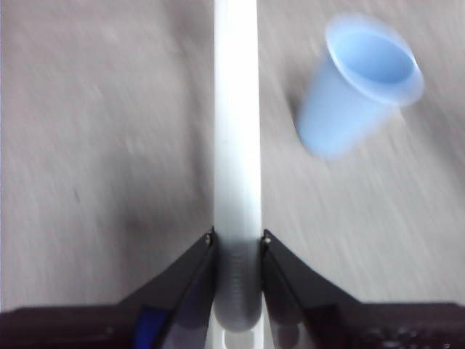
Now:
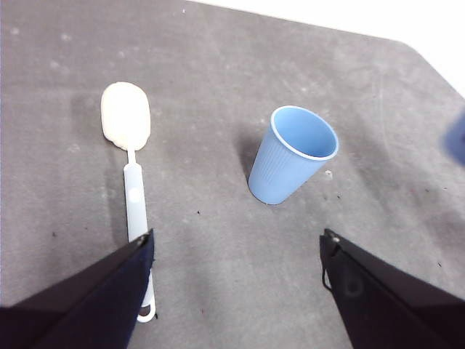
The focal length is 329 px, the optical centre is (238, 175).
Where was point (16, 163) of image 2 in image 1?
[37, 116]
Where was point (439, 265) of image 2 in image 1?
out of view
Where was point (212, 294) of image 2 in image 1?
hidden
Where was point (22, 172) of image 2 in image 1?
[44, 127]
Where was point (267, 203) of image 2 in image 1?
[321, 156]
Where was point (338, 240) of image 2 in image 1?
on the gripper
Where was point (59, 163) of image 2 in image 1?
[84, 116]
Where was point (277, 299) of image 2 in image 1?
[334, 273]
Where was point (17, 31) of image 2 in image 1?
out of view
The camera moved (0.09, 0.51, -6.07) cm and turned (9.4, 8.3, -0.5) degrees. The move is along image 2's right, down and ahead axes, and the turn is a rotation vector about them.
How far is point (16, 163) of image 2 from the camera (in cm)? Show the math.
In image 1: (37, 116)
Lens distortion: small
Corrected for the turn = (37, 116) rotated by (-9.4, -8.3, 0.5) degrees = (-31, 165)
Parallax in x = -31 - 16 = -47 px
Pixels from centre = -31 - 238 = -269 px
Depth = (focal length · move right - pixels from centre · move ahead) / parallax = (329 · 0.09 - (-269) · (-6.07)) / (-47) = (29.61 - 1632.83) / (-47) = -1603.22 / (-47) = 34.1 cm
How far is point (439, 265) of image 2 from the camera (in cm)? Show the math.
In image 1: out of view, so can't triangulate
Depth by eye ≈ 46.1 cm
